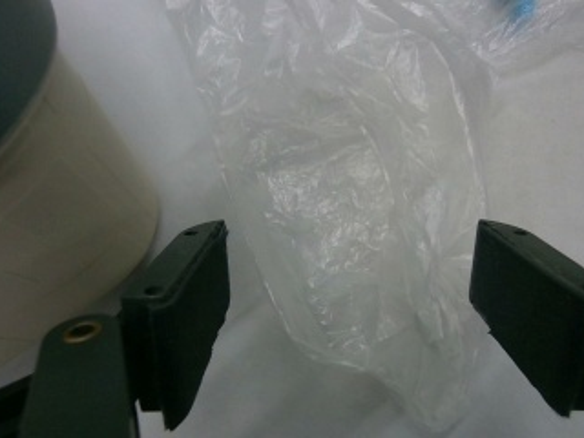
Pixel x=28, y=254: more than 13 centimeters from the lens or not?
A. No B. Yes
A. No
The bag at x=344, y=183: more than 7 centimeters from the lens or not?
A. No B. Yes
B. Yes
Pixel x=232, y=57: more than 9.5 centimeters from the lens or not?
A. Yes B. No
A. Yes
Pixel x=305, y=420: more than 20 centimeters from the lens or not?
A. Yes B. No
B. No
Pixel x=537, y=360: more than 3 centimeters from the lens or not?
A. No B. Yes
B. Yes
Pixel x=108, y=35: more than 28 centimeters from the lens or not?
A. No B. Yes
A. No
